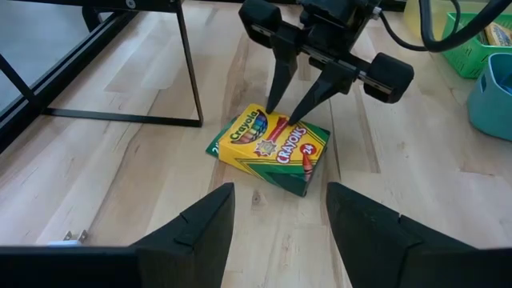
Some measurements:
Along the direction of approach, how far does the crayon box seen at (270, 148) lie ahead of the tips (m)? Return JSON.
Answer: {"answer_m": 0.144}
